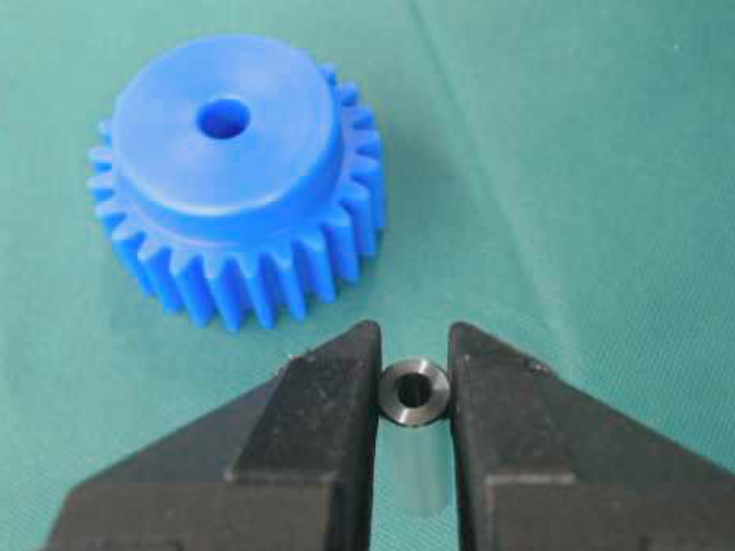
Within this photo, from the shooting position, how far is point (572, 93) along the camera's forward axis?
325 mm

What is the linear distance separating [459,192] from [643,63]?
77 mm

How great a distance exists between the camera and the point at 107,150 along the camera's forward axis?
28.6cm

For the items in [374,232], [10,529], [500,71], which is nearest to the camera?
[10,529]

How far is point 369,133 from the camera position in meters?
0.29

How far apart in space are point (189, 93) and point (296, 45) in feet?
0.24

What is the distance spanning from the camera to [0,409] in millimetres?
283

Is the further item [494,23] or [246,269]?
[494,23]

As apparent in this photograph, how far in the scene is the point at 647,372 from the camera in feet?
0.90

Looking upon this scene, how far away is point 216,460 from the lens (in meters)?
0.10

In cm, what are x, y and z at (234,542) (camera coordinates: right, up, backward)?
(-1.1, -2.1, -8.3)

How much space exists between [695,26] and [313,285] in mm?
155

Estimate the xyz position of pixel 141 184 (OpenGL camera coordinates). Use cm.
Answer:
(-5.6, 2.3, -26.3)

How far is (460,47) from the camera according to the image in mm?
338

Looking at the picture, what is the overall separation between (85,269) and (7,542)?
8.1 cm

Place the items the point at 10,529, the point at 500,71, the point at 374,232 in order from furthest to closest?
the point at 500,71 > the point at 374,232 > the point at 10,529

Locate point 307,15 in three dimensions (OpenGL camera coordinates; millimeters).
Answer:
(-20, 86, -349)

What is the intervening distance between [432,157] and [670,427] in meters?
0.11

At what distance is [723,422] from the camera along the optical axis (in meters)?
0.27

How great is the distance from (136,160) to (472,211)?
0.320ft

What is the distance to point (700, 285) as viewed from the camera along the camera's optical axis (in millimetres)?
288

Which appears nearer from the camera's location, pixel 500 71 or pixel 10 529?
pixel 10 529

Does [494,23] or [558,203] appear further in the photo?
[494,23]
